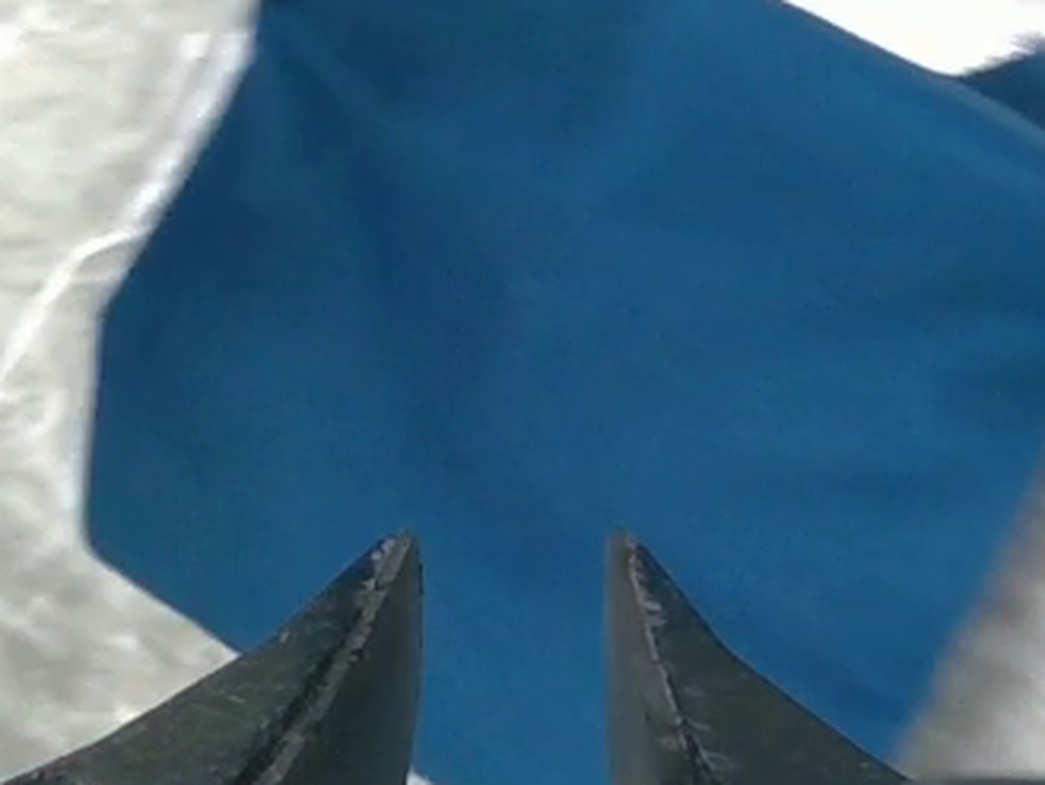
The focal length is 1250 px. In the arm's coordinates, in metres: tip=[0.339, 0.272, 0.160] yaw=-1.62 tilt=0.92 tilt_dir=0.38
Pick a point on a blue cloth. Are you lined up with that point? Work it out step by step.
Blue cloth: at (560, 246)
Going straight down, the gripper lands at: (832, 463)
Offset right in the picture ≈ -0.063 m
Offset up in the picture ≈ 0.047 m
Picture right, in the arm's axes = (cos(yaw), sin(yaw)) = (cos(-1.62), sin(-1.62)) = (-0.049, -0.999)
Picture up, in the arm's axes = (-sin(yaw), cos(yaw)) = (0.999, -0.049)
Move = offset right * picture right + offset up * picture up = -0.063 * (-0.049, -0.999) + 0.047 * (0.999, -0.049) = (0.050, 0.061) m
Target = tip + move = (0.339, 0.272) + (0.050, 0.061) = (0.389, 0.333) m
Length of the move = sqrt(0.050^2 + 0.061^2) = 0.079 m
Lined up (within 0.02 m)? 0.079 >= 0.02, so no
